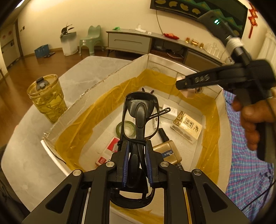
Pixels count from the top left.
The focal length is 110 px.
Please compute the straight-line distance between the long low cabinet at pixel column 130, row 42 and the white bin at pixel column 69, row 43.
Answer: around 1187 millimeters
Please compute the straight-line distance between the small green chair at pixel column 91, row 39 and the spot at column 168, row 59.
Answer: around 1231 millimeters
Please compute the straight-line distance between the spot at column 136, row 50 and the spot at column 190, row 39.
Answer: around 865 millimeters
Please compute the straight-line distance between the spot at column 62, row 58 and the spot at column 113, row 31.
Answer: around 1185 millimeters
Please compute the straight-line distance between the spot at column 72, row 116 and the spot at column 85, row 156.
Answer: around 106 millimeters
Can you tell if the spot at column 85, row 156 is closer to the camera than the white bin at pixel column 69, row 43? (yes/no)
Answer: yes
